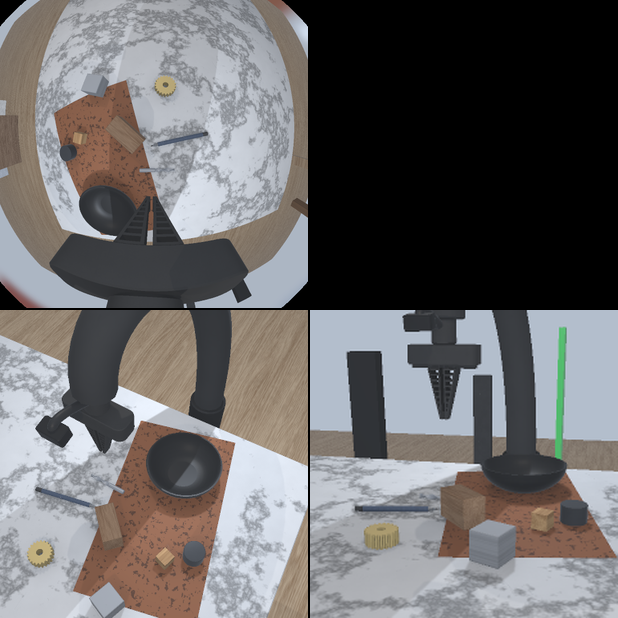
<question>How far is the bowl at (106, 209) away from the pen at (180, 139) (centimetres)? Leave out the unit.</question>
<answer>28.7</answer>
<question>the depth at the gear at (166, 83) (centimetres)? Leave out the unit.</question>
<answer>25.4</answer>
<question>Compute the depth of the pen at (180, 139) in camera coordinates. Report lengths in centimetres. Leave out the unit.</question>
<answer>28.5</answer>
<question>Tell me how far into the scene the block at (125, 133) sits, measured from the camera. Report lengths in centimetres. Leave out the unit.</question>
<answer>24.2</answer>
